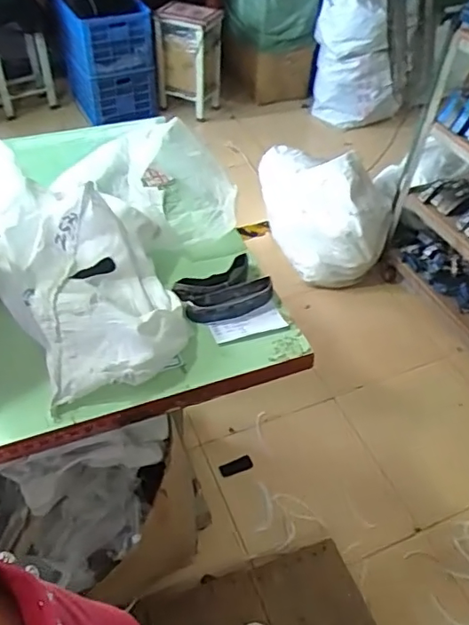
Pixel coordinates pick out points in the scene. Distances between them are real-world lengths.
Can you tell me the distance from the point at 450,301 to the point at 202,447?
1107 millimetres

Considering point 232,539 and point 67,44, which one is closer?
point 232,539

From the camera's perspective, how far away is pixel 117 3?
84.49 inches

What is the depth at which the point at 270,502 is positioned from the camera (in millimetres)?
1589

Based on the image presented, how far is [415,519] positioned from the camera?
1.60m

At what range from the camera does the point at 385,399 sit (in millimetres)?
1906

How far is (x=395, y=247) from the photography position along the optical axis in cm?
223.3

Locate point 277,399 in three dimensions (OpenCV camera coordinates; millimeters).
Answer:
(148, 297, 1821)

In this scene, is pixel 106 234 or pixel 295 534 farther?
pixel 295 534

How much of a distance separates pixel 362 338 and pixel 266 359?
1110 millimetres

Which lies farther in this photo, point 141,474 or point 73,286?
point 141,474

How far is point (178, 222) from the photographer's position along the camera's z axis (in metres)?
1.29

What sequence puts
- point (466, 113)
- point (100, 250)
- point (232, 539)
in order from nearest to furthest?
point (100, 250) → point (232, 539) → point (466, 113)

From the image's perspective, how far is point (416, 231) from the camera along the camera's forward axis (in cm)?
222.9

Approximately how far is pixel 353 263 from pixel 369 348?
37.0 cm

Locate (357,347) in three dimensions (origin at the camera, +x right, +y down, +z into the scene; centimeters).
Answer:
(47.1, 13.4, 202.9)

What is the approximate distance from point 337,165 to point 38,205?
1.38m

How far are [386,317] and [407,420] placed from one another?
43.4cm

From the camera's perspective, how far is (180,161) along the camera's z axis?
4.129ft

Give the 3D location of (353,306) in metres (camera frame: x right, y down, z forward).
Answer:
(0.487, -0.024, 2.157)

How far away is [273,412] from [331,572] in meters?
0.56

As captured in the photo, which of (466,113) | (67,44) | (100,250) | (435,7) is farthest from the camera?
(67,44)

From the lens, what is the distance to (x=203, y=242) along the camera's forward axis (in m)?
1.21
